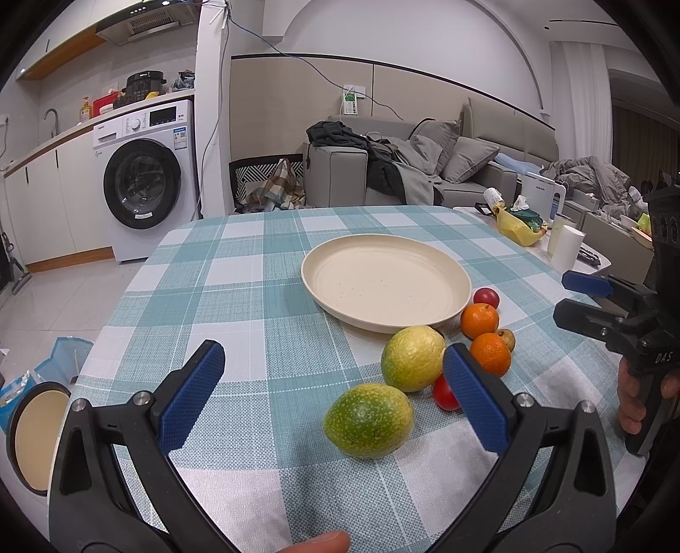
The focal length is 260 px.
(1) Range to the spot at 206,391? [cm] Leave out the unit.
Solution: 8.6
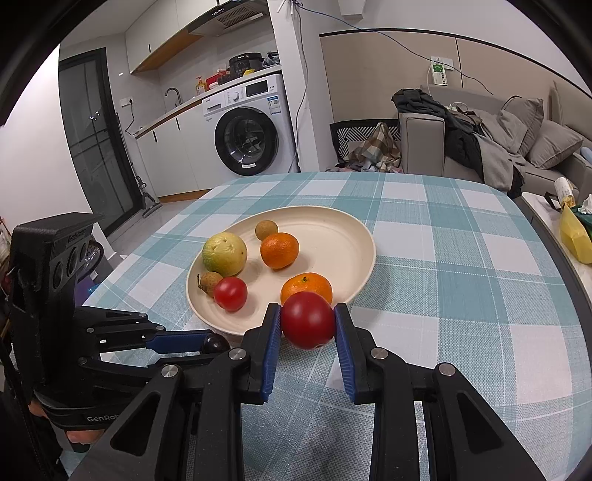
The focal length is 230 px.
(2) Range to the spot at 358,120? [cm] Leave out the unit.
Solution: 141.0
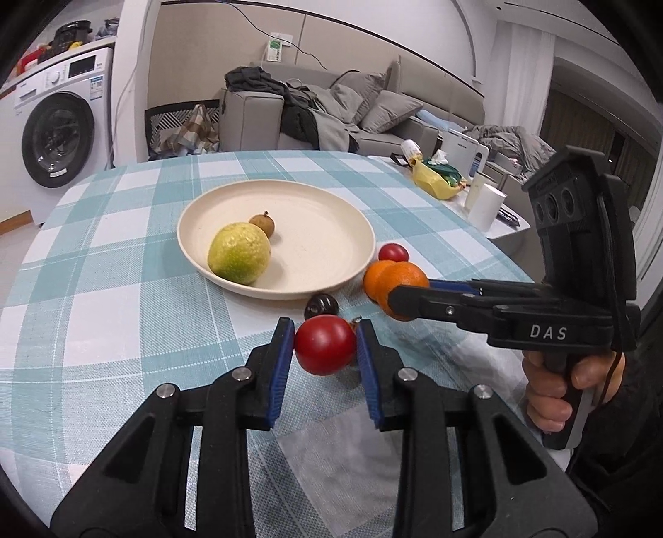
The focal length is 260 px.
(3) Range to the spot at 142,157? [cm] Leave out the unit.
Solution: 109.3
